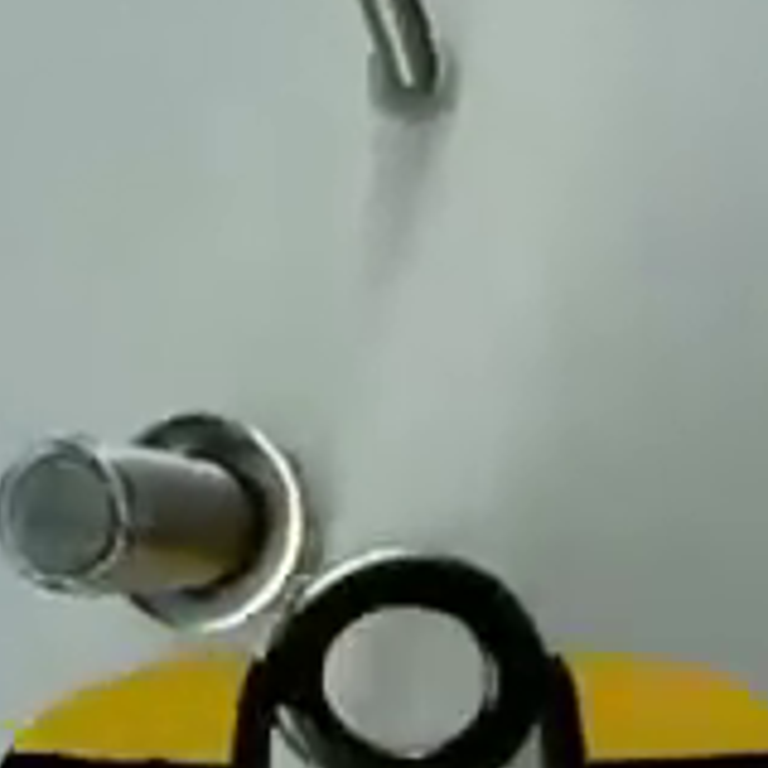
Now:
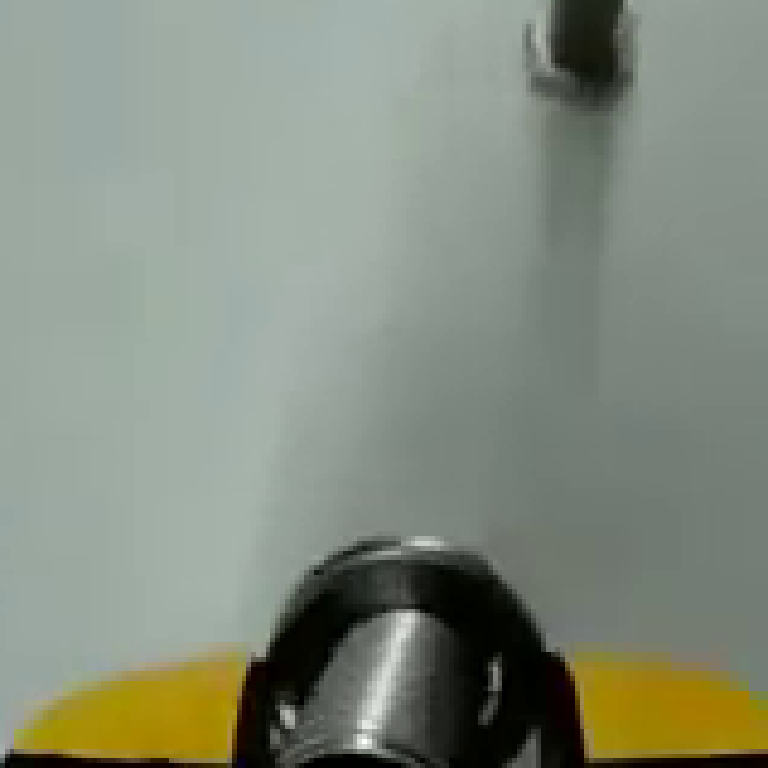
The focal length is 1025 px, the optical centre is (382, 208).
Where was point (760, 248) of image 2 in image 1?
[548, 250]
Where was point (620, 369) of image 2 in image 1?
[417, 339]
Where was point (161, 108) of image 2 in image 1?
[91, 110]
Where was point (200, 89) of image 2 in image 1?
[121, 98]
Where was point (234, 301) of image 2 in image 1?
[121, 260]
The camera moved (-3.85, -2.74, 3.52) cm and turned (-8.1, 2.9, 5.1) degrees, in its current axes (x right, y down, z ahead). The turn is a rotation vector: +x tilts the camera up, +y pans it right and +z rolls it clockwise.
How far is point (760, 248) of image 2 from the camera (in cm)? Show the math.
Same point in image 1: (548, 250)
Lens distortion: too large to triangulate
Depth by eye ≈ 15.2 cm
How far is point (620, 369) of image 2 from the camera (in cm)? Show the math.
Same point in image 1: (417, 339)
Lens distortion: small
With the camera's turn undone = (417, 339) rotated by (8.1, -2.9, -5.1) degrees = (370, 192)
Disparity in x = 370 - 620 = -250 px
Pixels from centre = 370 - 382 = -12 px
Depth = (focal length · move right - pixels from centre · move ahead) / disparity = (1025 · (-3.85) - (-12) · 3.52) / (-250) = (-3946.25 - (-42.24)) / (-250) = -3904.01 / (-250) = 15.6 cm
